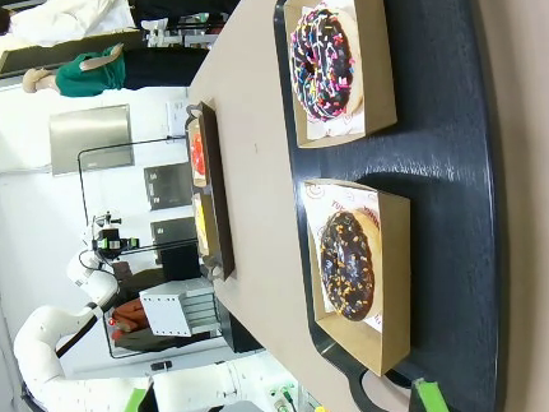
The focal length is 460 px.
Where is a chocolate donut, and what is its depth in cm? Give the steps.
Pixel: (347, 265)
Edge pixels: (347, 211), (347, 318)
Size in the image = 318 − 211 = 107 px
True size ≈ 9.2 cm
Distance from the camera = focal length × true size / size in the image = 460 × 9.2 / 107 = 39.6 cm
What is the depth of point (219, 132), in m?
0.907
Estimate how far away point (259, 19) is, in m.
0.578
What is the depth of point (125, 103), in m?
3.988
